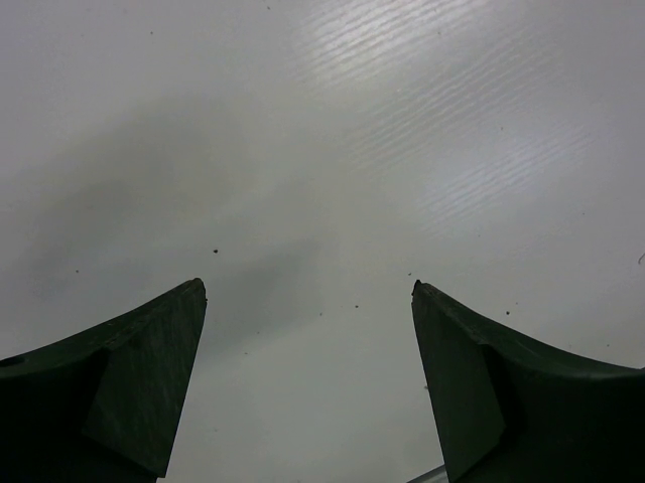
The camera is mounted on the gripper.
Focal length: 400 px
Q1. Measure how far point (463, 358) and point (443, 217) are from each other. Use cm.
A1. 17.3cm.

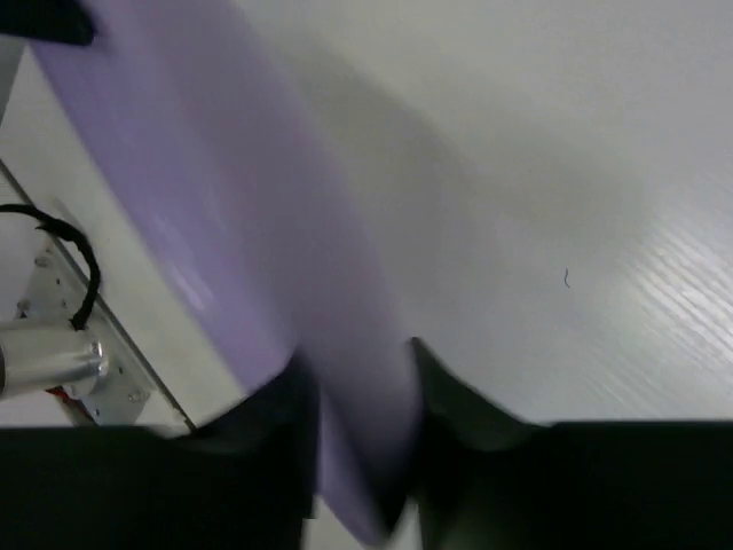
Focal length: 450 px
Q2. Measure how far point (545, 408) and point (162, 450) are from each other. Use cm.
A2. 24.1cm.

